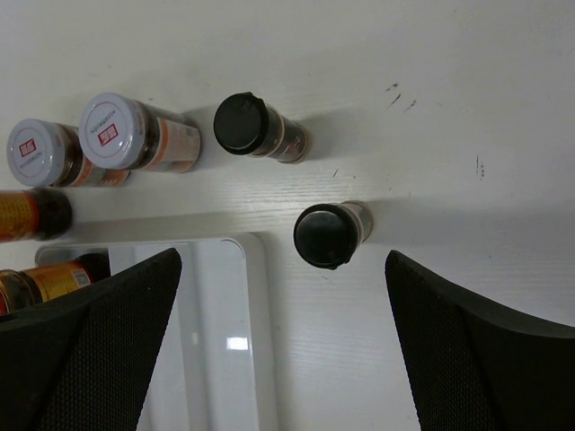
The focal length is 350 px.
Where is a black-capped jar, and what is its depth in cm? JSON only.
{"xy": [250, 127], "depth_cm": 23.0}
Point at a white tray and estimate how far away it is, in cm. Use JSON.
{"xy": [212, 379], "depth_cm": 36.8}
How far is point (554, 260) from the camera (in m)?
0.266
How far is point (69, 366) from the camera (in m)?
0.077
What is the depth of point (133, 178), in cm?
39.4
